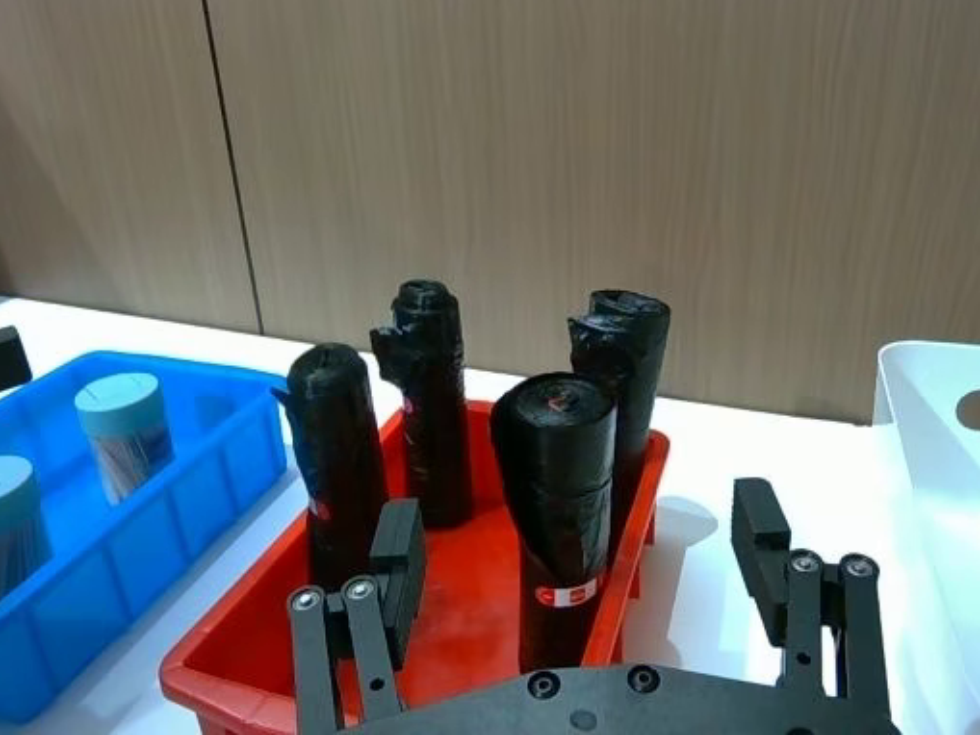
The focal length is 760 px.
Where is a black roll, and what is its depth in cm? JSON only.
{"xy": [420, 351], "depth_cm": 44.2}
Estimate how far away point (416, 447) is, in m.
0.468
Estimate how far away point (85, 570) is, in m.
0.381
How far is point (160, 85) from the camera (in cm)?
69.7
